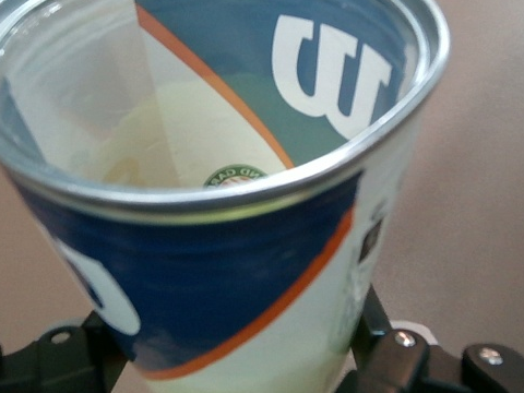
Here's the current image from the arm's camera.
Operator: What's the camera's distance to the can seen at (x=247, y=273) in centimetres? No need to be exact.
Robot: 7 cm
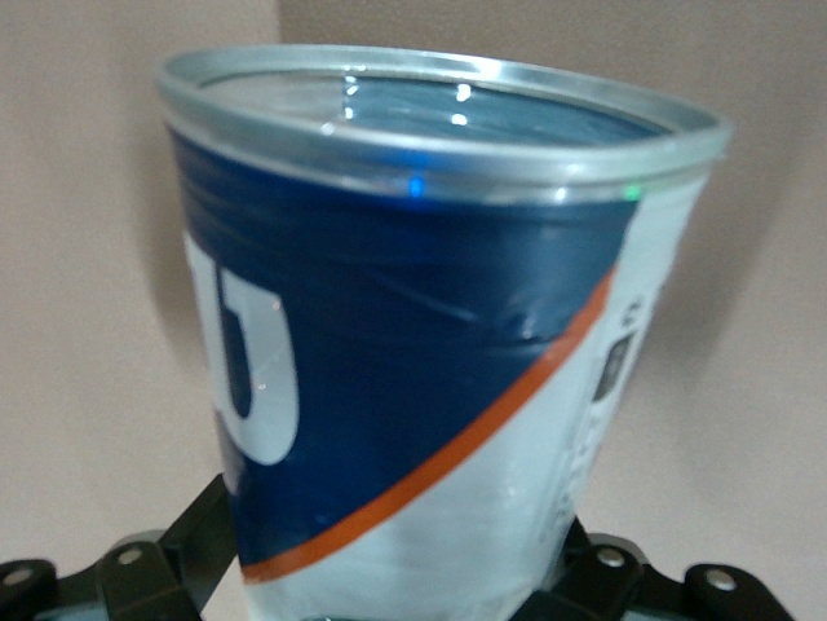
Operator: What's the camera's distance to the can seen at (x=427, y=388) in centimetres? No need to be exact.
Robot: 10 cm
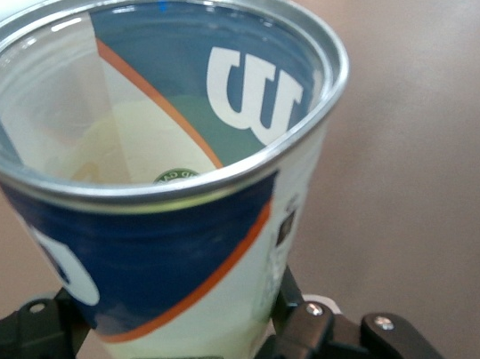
Operator: What's the camera's distance to the can seen at (x=187, y=229) in centimetres? No need to be exact.
Robot: 7 cm
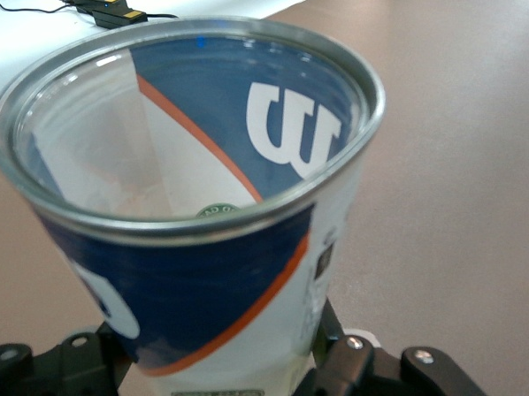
Operator: What's the camera's distance to the can seen at (x=220, y=300) in centimetres? No need to be exact.
Robot: 8 cm
